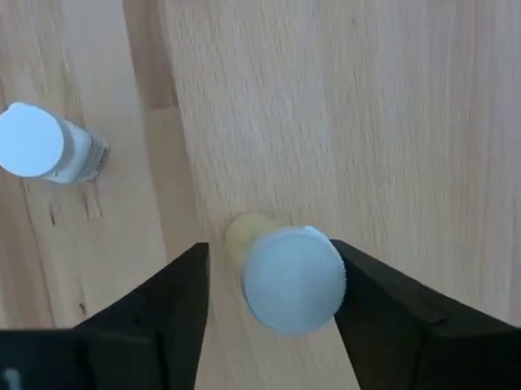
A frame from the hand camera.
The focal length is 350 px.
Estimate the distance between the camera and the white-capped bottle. 8.4 cm
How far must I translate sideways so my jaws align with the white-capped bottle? 0.3 cm right
